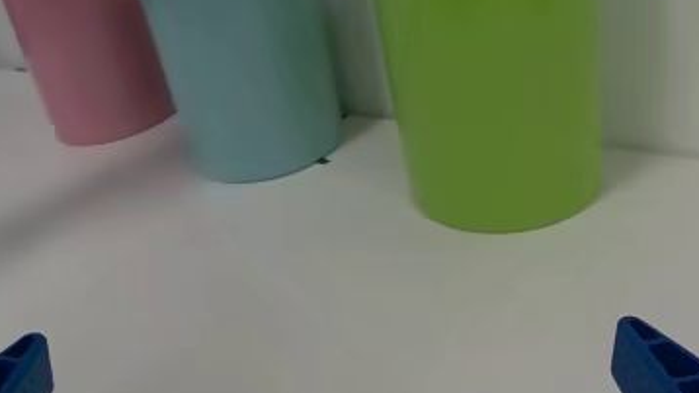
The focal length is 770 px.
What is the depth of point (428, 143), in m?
0.517
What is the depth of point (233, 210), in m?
0.629
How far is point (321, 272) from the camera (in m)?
0.533
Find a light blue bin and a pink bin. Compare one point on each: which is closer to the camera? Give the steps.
Light blue bin: at (239, 40), depth ≈ 59.3 cm
Pink bin: at (73, 28), depth ≈ 73.5 cm
Compare the depths: 59.3 < 73.5
Closer to the camera: light blue bin
